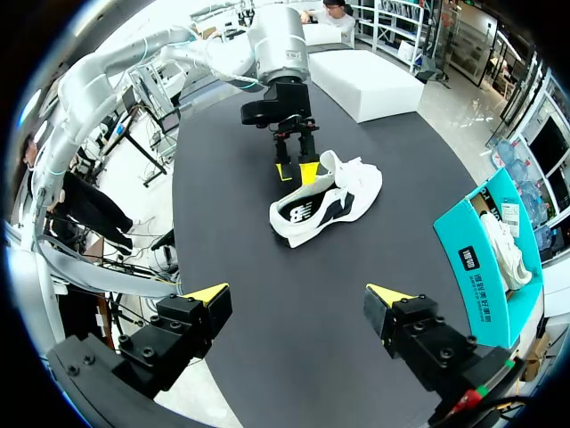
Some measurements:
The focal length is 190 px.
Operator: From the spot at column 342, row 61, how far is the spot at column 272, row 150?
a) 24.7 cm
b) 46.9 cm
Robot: b
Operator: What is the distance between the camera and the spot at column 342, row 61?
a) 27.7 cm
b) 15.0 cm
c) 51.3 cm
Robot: c
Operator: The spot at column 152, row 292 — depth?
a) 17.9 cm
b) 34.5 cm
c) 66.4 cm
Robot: c
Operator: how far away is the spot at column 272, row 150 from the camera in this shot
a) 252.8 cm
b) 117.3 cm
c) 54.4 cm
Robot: c
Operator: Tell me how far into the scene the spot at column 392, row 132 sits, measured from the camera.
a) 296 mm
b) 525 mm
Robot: b
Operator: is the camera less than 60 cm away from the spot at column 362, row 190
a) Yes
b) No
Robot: a
